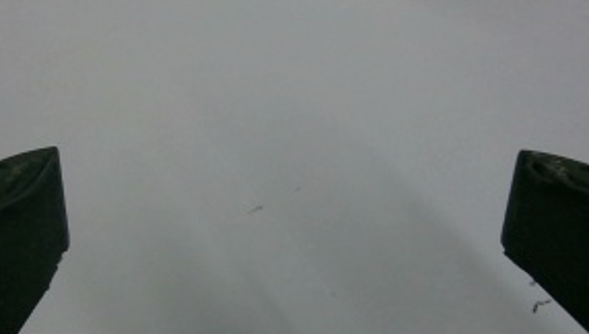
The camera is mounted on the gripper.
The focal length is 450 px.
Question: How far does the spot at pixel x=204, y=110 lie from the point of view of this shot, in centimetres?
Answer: about 19.9 cm

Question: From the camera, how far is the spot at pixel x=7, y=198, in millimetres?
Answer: about 64 mm

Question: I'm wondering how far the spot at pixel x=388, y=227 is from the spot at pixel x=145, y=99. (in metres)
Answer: about 0.119 m

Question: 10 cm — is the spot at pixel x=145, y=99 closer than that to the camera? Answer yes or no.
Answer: no

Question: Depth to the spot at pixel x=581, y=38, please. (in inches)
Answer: about 9.6 in

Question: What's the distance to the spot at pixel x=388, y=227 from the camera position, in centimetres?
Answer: about 17.8 cm

